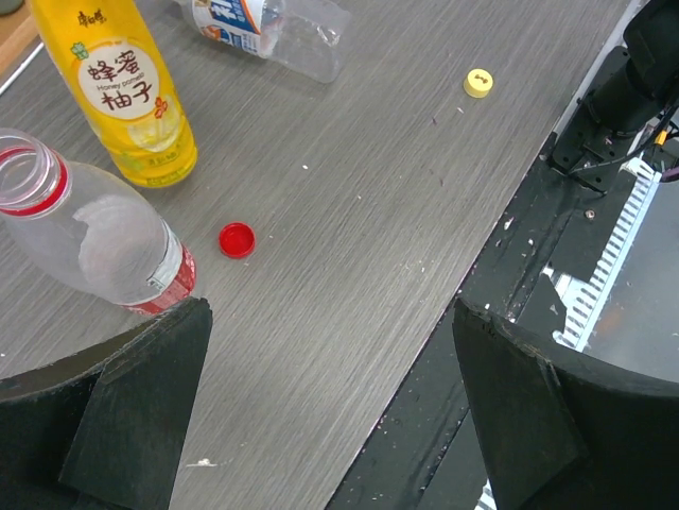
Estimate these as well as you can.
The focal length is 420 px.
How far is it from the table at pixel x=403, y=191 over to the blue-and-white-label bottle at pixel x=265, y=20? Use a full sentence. distance from the table at pixel x=403, y=191 to the blue-and-white-label bottle at pixel x=265, y=20 is roughly 209 mm
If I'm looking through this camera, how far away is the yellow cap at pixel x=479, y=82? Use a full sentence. The photo places the yellow cap at pixel x=479, y=82 at a depth of 455 mm.
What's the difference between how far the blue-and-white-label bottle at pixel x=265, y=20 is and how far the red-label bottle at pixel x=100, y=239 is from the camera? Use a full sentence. The extra depth of the blue-and-white-label bottle at pixel x=265, y=20 over the red-label bottle at pixel x=100, y=239 is 198 mm.
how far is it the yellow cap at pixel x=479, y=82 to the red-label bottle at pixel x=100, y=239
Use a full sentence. Between the yellow cap at pixel x=479, y=82 and the red-label bottle at pixel x=100, y=239, the distance is 415 mm.
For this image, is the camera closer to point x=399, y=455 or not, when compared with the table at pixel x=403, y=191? yes
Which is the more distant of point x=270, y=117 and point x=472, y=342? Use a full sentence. Of point x=270, y=117 and point x=472, y=342, the camera is farther from point x=270, y=117.
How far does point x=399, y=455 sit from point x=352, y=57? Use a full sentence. The vector from point x=352, y=57 to point x=399, y=455 has a length of 403 mm.
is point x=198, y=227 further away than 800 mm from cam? no
